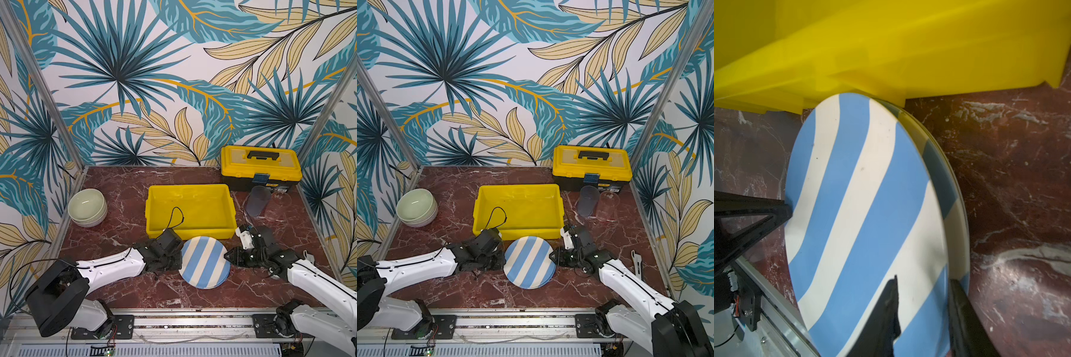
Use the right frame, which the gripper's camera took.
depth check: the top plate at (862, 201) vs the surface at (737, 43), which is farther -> the surface at (737, 43)
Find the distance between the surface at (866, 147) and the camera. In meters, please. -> about 0.146 m
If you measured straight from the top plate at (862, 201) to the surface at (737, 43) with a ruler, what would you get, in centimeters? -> about 27.2 cm
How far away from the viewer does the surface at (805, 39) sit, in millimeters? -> about 83 mm
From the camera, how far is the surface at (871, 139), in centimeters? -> about 14.1 cm
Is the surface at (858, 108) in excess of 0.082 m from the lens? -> yes
